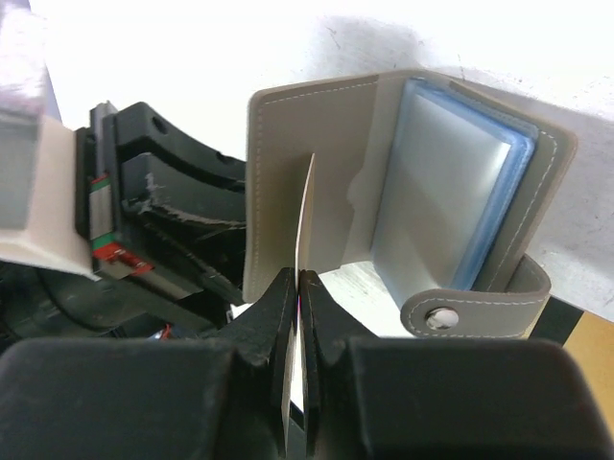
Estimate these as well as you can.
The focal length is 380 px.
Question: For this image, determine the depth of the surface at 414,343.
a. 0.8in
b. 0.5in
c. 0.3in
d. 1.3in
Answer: d.

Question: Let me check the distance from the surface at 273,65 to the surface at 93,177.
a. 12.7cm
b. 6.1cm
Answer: a.

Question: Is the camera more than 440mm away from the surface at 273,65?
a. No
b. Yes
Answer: a.

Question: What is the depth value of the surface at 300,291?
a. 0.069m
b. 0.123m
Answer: b.

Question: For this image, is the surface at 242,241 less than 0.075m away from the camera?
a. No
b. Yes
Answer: a.

